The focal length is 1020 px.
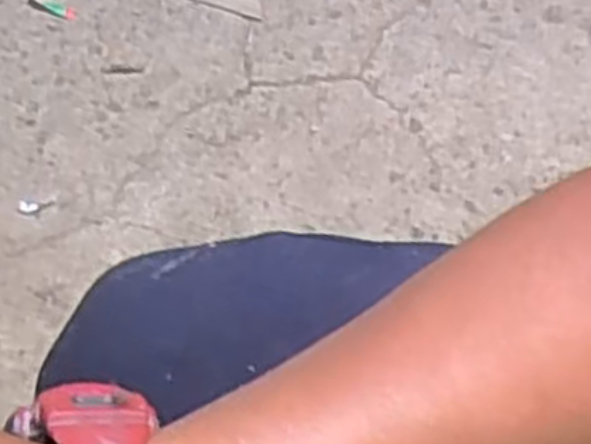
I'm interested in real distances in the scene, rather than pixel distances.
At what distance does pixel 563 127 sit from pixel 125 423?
70.5 cm

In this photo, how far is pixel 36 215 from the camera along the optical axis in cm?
85.7

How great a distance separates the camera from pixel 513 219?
1.056ft

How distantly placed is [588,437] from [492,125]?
63.9 centimetres

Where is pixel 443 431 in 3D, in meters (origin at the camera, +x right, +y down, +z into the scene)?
(0.042, 0.059, 0.288)

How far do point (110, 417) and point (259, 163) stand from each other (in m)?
0.609

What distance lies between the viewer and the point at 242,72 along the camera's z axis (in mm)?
925

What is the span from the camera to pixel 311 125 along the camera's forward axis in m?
0.899

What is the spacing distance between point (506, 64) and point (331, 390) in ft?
2.288

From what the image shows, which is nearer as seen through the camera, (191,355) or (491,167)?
(191,355)

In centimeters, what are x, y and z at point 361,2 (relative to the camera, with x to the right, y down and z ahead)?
(6.1, -20.6, 95.8)

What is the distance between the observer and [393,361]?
0.977 feet

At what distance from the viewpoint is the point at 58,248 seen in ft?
2.771

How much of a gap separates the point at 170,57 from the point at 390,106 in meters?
0.206

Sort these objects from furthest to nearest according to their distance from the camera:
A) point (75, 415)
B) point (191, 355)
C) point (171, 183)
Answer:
point (171, 183) → point (191, 355) → point (75, 415)

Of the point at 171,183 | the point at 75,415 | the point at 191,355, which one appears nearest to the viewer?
the point at 75,415

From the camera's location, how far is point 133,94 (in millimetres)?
909

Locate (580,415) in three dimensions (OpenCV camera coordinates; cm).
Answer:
(8.2, 5.6, 29.4)

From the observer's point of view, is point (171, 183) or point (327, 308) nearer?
point (327, 308)

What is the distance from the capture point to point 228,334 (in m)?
0.465

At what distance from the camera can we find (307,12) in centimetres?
95.1

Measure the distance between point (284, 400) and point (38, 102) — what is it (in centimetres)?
67.1

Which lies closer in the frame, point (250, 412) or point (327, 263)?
point (250, 412)
